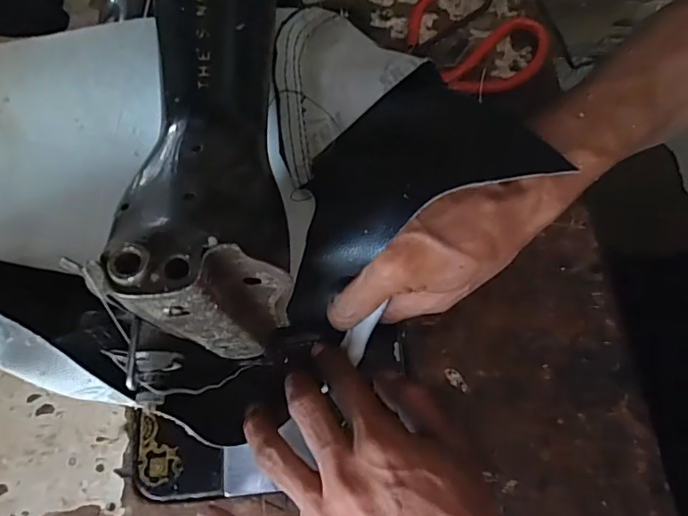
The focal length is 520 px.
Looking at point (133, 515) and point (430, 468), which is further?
point (133, 515)

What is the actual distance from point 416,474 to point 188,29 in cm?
23.6

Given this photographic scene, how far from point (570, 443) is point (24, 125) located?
1.245 feet

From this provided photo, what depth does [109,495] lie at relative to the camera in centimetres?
33.1

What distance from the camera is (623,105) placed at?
287mm

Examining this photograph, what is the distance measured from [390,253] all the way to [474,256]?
0.045m

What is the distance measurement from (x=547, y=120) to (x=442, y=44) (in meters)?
0.167

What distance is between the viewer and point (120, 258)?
17.0 centimetres

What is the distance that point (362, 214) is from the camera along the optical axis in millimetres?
282

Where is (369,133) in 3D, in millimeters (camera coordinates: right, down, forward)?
(16, -75, 312)

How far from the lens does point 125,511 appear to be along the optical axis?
0.328 metres

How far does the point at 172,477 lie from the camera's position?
33.1 centimetres

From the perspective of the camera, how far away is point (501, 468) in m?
0.326

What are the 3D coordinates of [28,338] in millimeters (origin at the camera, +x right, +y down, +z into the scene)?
(-145, 37, 246)

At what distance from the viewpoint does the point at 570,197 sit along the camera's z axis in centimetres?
28.4

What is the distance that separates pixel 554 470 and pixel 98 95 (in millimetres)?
350

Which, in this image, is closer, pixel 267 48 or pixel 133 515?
pixel 267 48

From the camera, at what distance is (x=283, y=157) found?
30.0 cm

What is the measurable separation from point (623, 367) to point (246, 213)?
27.8 cm

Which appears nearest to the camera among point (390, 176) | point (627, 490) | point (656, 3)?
point (390, 176)

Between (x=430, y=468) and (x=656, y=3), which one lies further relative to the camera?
(x=656, y=3)

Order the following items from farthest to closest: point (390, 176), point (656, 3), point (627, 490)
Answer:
point (656, 3), point (627, 490), point (390, 176)

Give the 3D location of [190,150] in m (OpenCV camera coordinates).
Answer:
(-0.060, -0.043, 0.207)
